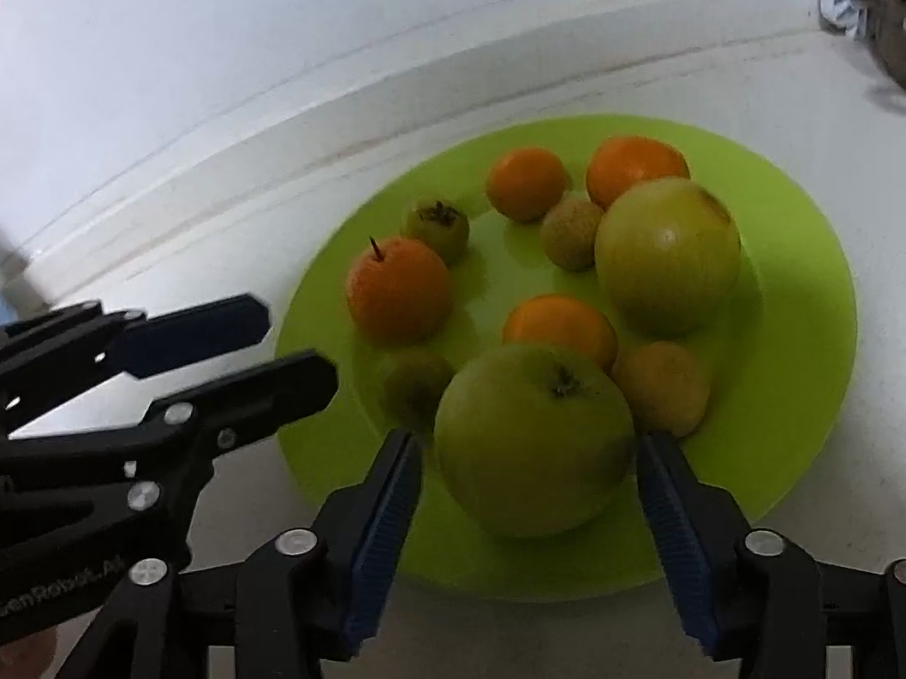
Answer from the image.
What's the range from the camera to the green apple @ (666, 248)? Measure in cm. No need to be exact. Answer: ~15 centimetres
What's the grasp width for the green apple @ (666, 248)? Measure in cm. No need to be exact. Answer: ~5 centimetres
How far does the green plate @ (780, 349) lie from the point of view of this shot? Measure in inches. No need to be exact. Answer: ~6 inches
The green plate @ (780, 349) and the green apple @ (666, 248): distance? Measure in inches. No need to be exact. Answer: ~2 inches
